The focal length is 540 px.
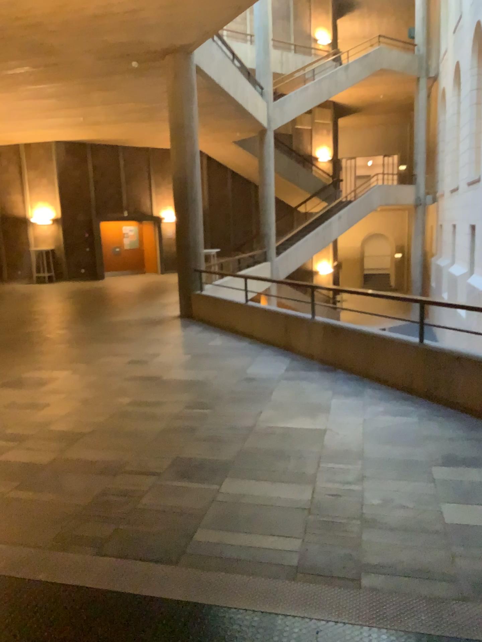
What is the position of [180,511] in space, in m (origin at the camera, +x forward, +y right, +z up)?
(3.18, -0.35, -1.17)

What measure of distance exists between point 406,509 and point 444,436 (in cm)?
122

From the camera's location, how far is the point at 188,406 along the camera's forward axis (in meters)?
4.98

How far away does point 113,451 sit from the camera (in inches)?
160

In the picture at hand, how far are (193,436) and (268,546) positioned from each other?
162 centimetres

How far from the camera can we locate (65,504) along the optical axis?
3.30m

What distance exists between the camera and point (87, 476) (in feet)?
12.0

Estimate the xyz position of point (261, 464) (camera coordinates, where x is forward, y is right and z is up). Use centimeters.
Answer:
(379, 15, -106)

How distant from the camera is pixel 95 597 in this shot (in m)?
2.44

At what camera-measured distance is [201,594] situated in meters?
2.43

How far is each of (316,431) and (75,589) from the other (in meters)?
2.33

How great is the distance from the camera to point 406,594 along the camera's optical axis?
241 cm

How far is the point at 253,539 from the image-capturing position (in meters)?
2.88

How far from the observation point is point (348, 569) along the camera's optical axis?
2604 mm

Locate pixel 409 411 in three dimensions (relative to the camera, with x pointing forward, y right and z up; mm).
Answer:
(4715, 1482, -853)

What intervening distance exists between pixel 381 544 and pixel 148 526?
4.17 feet
